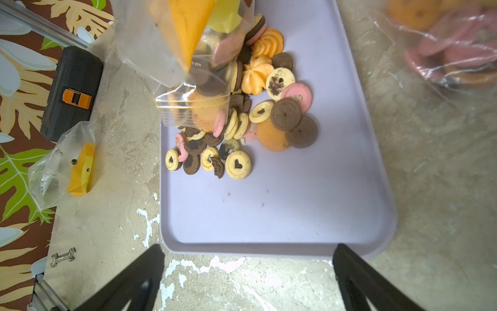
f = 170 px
Need to know: does aligning with the lilac tray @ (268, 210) require a leftward move of the jaws? Answer: No
Does the ray from the fingers go within 3.4 centimeters of the cookies? Answer: No
Along the line the hand is pointing, how far ahead of the fingertips does the lilac tray lie? Measure in cm. Digits only. Answer: 7.6
